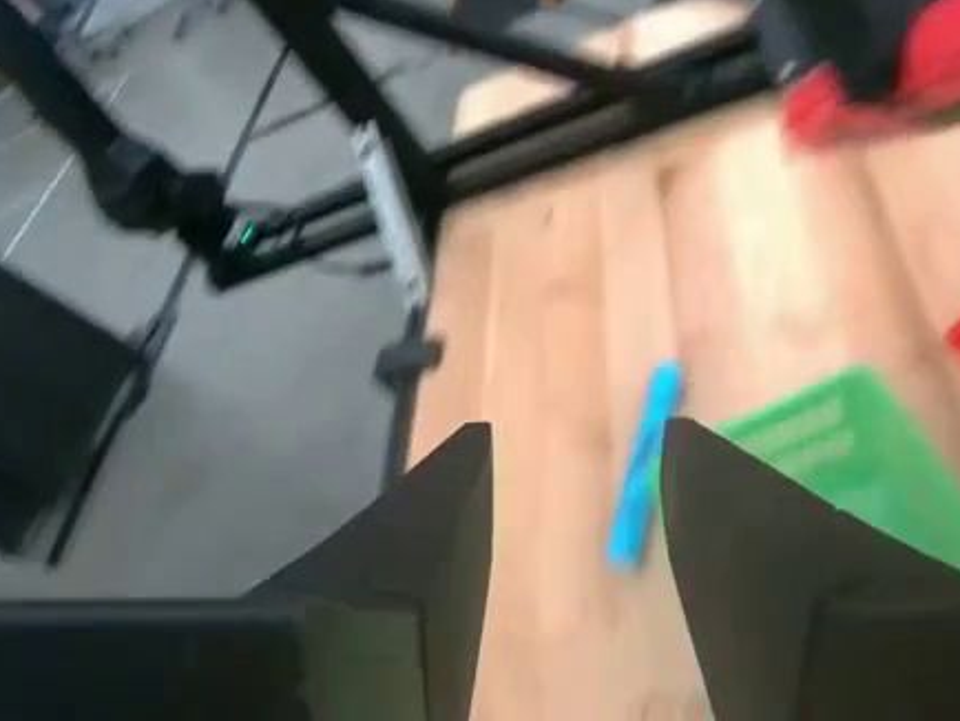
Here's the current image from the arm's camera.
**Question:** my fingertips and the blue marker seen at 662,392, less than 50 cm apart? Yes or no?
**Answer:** Yes

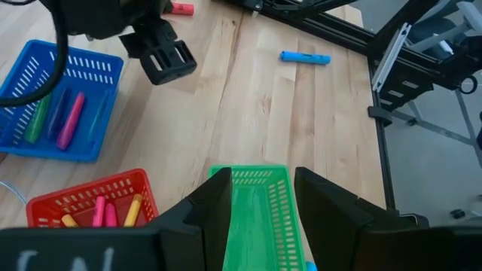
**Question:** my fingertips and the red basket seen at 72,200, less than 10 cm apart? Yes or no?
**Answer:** No

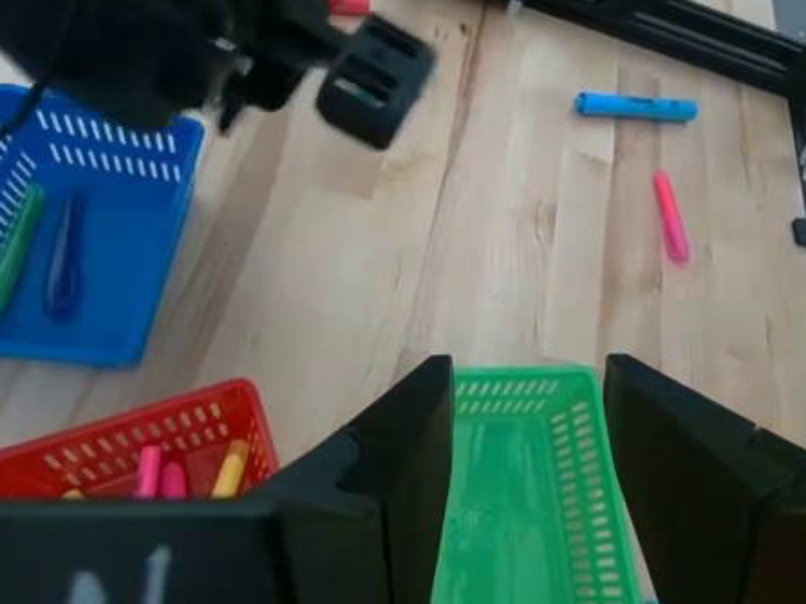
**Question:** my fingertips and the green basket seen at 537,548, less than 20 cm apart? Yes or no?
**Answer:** No

